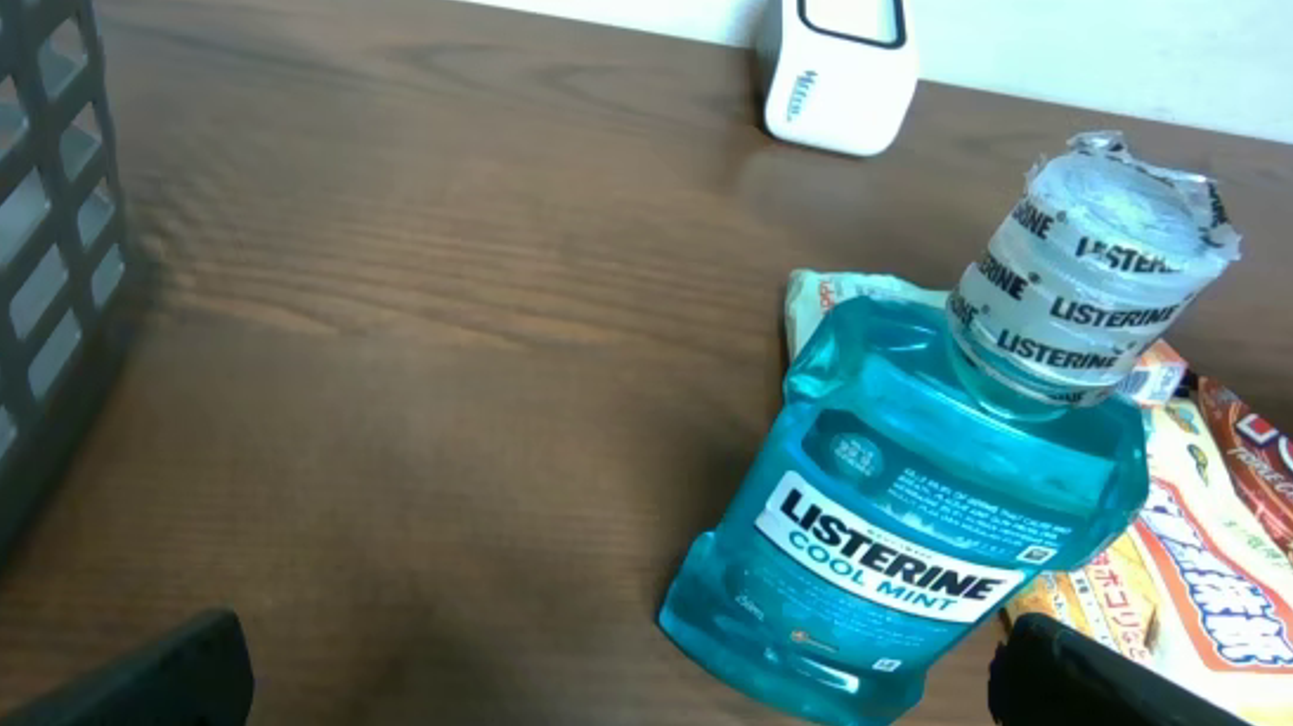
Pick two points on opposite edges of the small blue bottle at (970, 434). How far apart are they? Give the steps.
Real span ≈ 7.3 cm
Edge pixels: (806, 344), (1127, 520)
Span in the image = √((1127 − 806)² + (520 − 344)²) = 366 px
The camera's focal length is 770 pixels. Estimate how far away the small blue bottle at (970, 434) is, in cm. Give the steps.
Distance from the camera = focal length × real span ÷ span in the image = 770 × 7.3 ÷ 366 = 15.4 cm
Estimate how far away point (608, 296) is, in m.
0.351
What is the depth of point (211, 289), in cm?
30.4
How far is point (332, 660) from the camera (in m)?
0.217
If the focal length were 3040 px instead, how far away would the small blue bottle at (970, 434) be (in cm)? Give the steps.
Distance from the camera = focal length × real span ÷ span in the image = 3040 × 7.3 ÷ 366 = 60.6 cm
